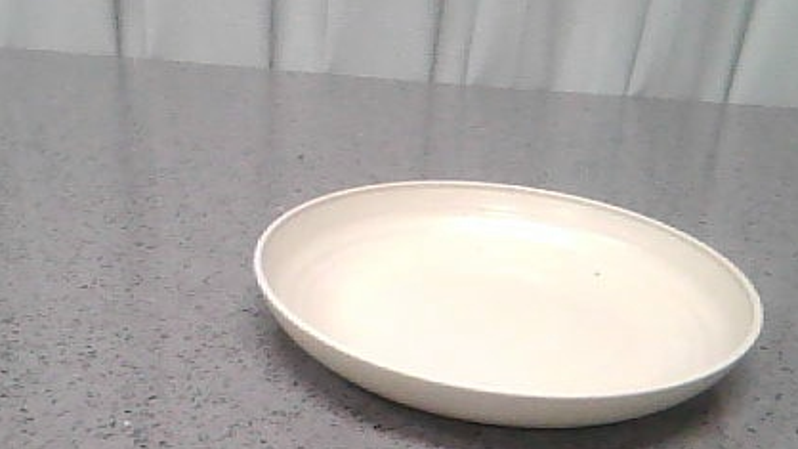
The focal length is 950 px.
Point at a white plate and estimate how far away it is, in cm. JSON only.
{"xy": [476, 300], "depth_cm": 39.7}
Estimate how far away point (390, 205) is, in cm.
44.5
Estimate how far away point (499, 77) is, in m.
0.767
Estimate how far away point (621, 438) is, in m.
0.322
